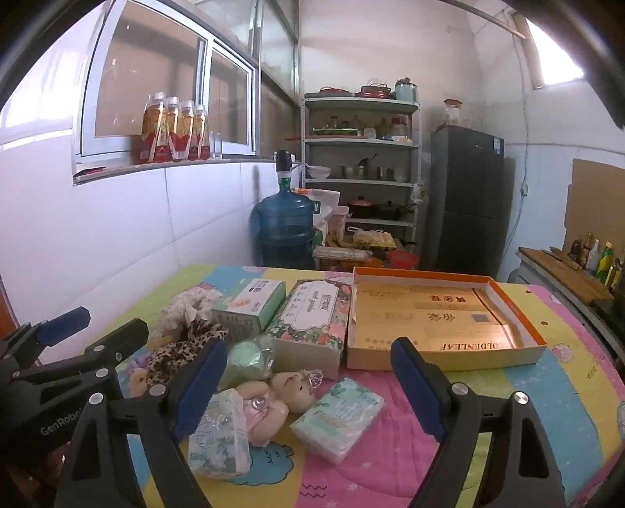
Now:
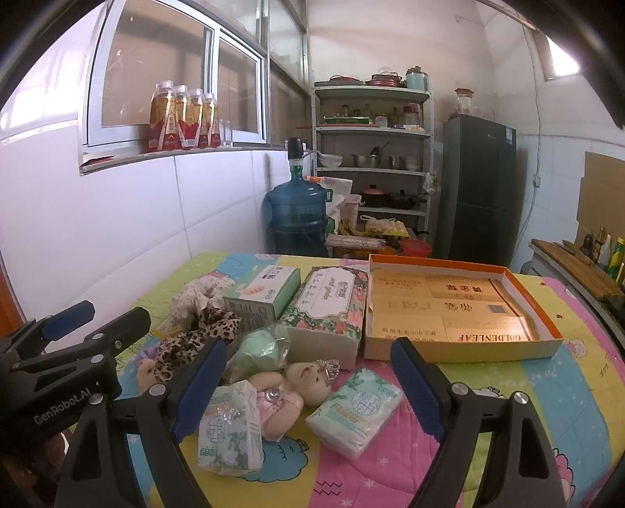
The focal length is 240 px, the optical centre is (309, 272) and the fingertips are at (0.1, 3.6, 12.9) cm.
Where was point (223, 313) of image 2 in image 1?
[211, 324]
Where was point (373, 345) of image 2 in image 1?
[356, 355]
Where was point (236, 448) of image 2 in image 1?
[224, 452]
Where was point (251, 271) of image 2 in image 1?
[238, 284]
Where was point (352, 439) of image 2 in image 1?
[335, 443]
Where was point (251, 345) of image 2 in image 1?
[238, 355]
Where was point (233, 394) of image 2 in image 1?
[221, 401]
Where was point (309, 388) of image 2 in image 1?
[294, 396]
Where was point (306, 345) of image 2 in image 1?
[289, 356]
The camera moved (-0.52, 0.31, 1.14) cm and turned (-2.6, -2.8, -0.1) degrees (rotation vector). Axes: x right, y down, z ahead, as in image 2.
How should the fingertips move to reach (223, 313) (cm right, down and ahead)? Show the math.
Match in image 1: (211, 324)
Lens distortion: small
Corrected for the turn = (211, 324) rotated by (2.6, 2.8, 0.1) degrees = (225, 312)
Disparity in x = 225 - 223 = 2 px, too small to triangulate
Estimated depth ~ 22.5 cm
Right of the camera ~ -8.5 cm
Down from the camera ~ 4.0 cm
Offset = (right, down, depth) - fingertips = (-8.5, 4.0, 22.5) - (0.1, 3.6, 12.9) = (-8.6, 0.4, 9.6) cm
Between the fingers? no
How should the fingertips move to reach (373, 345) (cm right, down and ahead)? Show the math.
Match in image 1: (356, 355)
Lens distortion: small
Corrected for the turn = (356, 355) rotated by (2.6, 2.8, 0.1) degrees = (367, 344)
Disparity in x = 367 - 373 = -6 px, too small to triangulate
Estimated depth ~ 24.1 cm
Right of the camera ~ 6.8 cm
Down from the camera ~ 7.7 cm
Offset = (right, down, depth) - fingertips = (6.8, 7.7, 24.1) - (0.1, 3.6, 12.9) = (6.7, 4.1, 11.2) cm
Between the fingers? no
